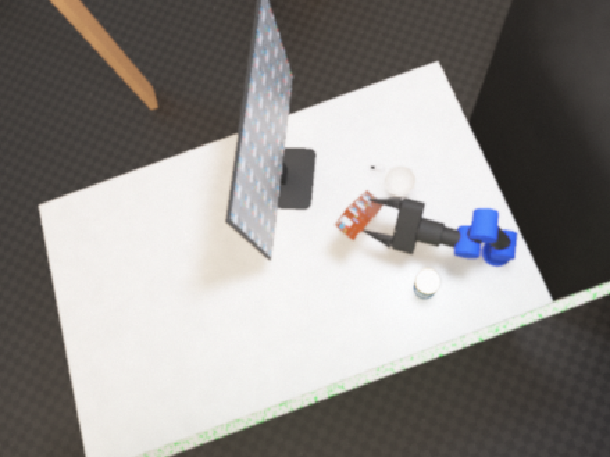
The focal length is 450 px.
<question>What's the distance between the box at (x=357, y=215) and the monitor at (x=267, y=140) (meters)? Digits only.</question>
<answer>0.32</answer>
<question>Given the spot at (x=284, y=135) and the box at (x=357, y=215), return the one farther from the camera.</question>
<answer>spot at (x=284, y=135)</answer>
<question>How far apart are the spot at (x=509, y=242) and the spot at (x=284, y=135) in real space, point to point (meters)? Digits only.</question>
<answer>0.74</answer>
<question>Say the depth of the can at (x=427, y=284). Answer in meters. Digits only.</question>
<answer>1.24</answer>
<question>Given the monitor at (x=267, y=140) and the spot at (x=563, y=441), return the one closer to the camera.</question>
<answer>monitor at (x=267, y=140)</answer>
